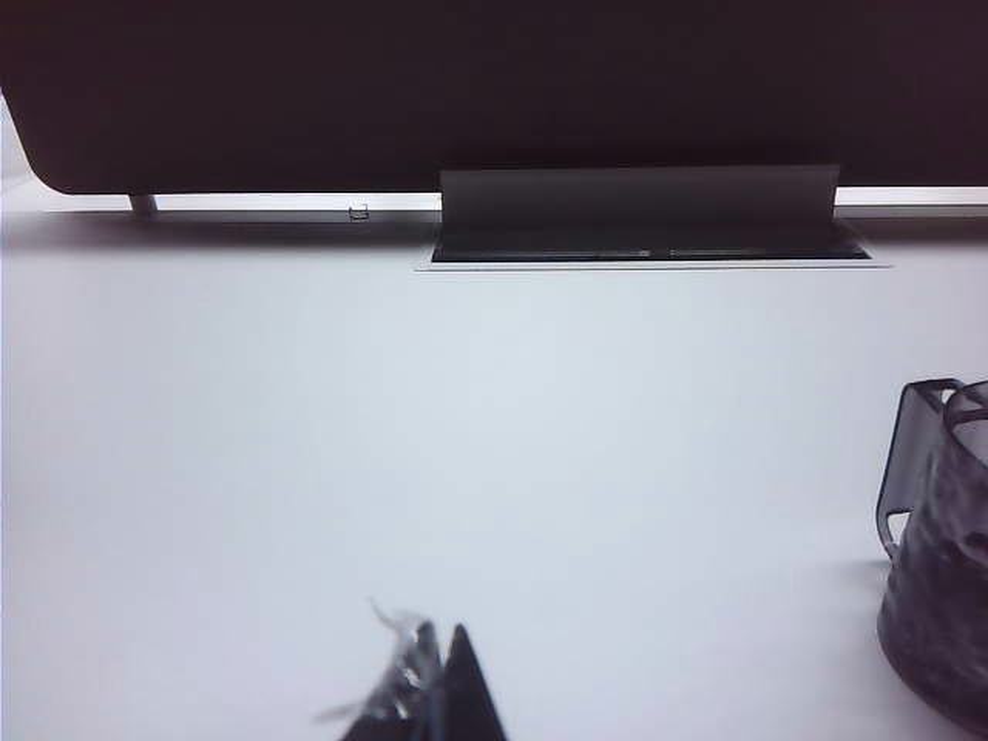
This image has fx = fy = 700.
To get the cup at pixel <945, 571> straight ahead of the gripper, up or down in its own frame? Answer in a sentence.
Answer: To aim directly at the cup at pixel <945, 571>, the end effector must shift, in its own frame, down.
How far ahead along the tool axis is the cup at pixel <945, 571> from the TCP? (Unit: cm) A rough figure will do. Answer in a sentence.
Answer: The approach depth from the fingertips to the cup at pixel <945, 571> is about 10 cm.
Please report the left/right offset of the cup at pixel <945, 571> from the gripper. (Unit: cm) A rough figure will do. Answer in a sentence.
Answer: Measured left/right from the fingertips, the cup at pixel <945, 571> sits 15 cm to the right.
